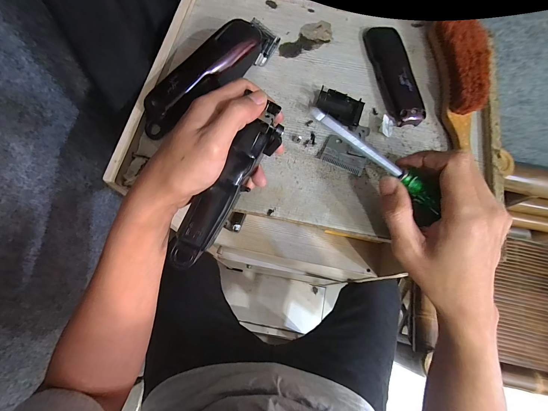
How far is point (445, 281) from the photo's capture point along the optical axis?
0.728 feet

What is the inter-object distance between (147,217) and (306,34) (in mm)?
295

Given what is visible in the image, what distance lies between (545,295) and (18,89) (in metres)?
1.31

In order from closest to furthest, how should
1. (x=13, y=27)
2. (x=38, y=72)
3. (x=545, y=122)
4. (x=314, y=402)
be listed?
(x=13, y=27)
(x=38, y=72)
(x=314, y=402)
(x=545, y=122)

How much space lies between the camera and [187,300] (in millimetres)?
575

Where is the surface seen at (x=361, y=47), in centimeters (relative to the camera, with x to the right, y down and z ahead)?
(10.9, -19.8, 34.0)

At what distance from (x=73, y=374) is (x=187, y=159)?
0.26 metres

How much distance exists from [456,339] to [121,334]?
31.8 cm

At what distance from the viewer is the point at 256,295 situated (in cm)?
110.1

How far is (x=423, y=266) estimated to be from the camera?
228mm

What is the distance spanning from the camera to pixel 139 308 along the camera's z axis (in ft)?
0.92

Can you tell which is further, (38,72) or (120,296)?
(38,72)

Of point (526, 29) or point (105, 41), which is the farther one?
point (526, 29)

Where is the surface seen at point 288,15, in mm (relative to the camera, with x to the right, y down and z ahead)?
(19, -247, 354)

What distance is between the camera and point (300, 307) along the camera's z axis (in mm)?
1089

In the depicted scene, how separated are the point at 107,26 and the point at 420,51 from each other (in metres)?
0.35

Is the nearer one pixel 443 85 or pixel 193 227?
pixel 193 227

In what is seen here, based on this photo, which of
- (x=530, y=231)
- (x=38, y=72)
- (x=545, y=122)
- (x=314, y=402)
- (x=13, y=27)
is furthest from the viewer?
(x=530, y=231)

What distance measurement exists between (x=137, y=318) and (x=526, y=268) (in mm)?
1103

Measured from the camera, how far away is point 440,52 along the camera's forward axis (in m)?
0.32

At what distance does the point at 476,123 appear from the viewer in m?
0.31

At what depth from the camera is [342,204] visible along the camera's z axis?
0.917 feet

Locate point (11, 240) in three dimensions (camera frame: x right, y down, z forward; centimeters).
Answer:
(-37.9, 5.1, 39.2)
